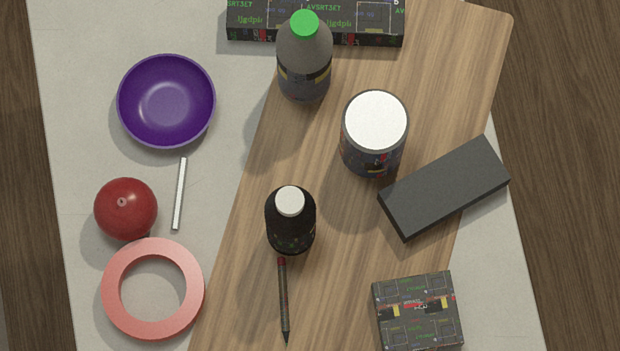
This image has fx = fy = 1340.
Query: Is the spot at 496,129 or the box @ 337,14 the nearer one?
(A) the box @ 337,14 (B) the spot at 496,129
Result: (A)
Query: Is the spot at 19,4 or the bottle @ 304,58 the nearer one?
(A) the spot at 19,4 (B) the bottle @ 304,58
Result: (B)
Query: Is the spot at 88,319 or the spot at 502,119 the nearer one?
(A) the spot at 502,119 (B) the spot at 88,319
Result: (B)
